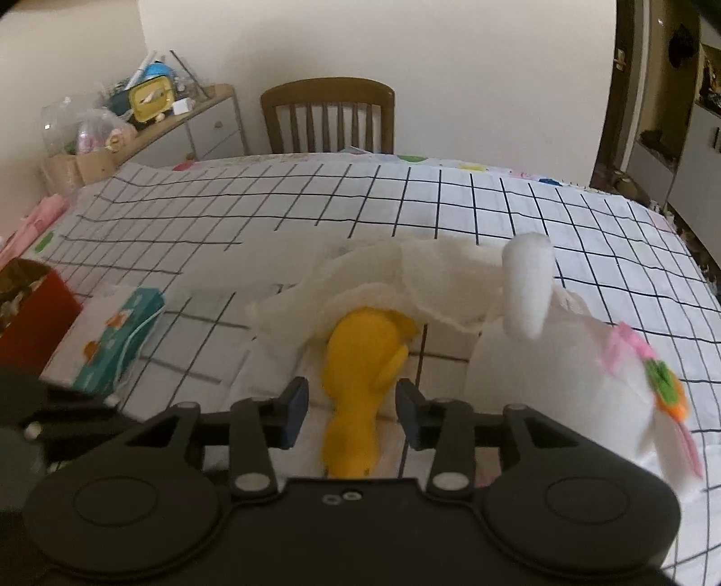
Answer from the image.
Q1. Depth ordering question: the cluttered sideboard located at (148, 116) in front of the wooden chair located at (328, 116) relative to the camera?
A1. yes

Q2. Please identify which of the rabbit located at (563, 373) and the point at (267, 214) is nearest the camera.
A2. the rabbit located at (563, 373)

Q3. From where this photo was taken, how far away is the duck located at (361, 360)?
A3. 16.8 cm

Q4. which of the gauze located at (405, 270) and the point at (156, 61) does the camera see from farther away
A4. the point at (156, 61)

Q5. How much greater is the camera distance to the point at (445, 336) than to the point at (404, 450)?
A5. 4.7 cm

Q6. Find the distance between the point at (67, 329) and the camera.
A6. 23.1 cm

